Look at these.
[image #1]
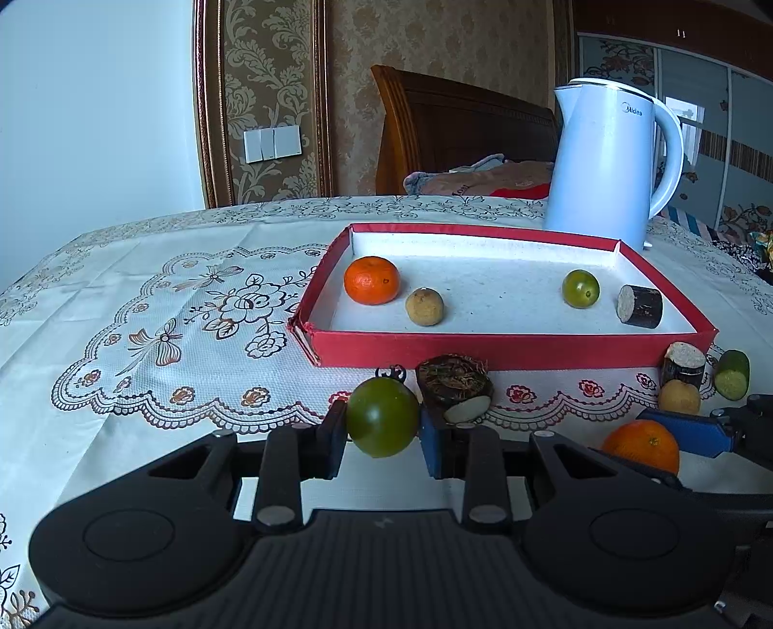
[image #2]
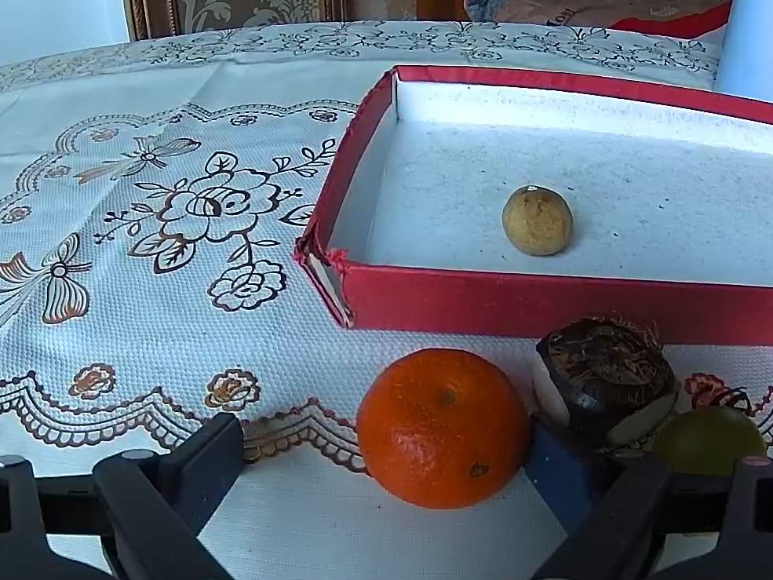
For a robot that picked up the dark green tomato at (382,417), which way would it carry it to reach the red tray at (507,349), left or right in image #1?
Right.
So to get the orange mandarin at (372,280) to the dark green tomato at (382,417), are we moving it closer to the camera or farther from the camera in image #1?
Closer.
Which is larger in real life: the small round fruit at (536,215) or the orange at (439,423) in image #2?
The orange.
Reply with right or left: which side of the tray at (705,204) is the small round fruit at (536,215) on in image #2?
Left.
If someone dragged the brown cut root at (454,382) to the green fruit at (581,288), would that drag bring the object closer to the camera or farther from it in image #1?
Farther.
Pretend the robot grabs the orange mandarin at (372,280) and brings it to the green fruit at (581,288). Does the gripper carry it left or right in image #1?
Right.
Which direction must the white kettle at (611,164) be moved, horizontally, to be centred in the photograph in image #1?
Left.
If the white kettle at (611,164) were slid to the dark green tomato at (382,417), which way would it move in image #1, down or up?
Down.
